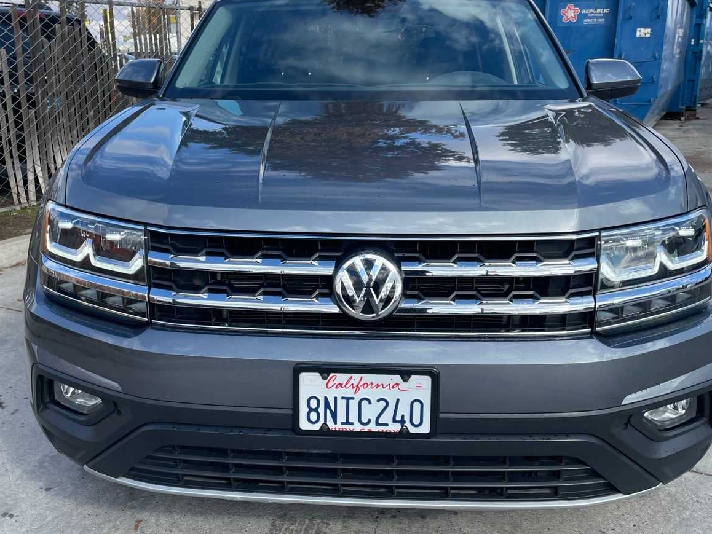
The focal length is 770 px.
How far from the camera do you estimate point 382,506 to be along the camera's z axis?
2.04m

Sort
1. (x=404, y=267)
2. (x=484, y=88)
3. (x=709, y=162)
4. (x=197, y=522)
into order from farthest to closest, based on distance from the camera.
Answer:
(x=709, y=162) > (x=484, y=88) > (x=197, y=522) > (x=404, y=267)

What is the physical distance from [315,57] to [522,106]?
916 mm

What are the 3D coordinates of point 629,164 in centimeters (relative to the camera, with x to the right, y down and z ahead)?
(77, -29, 219)

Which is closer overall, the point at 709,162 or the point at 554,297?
the point at 554,297

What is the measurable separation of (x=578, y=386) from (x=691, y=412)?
0.44 meters

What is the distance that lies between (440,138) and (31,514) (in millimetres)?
1816

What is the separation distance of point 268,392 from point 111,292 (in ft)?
1.67

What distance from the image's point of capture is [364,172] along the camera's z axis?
80.8 inches

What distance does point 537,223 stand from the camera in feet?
6.27

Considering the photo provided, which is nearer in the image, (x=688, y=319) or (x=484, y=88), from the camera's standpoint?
(x=688, y=319)

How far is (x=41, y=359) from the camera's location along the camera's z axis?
7.07 feet

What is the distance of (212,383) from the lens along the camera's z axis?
193cm

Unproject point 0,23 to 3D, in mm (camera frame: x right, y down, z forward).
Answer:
(-3184, -2187, 6736)

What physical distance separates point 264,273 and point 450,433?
2.00 ft

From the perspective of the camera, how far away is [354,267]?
1905 mm

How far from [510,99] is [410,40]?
0.59 m

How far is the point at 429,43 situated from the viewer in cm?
323

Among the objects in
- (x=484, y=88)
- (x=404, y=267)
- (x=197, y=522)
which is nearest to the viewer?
(x=404, y=267)

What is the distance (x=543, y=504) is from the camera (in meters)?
2.03

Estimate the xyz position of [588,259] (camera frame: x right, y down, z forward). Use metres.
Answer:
(0.58, -0.02, 1.96)

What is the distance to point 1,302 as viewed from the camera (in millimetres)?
4585

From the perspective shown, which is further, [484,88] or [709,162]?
[709,162]
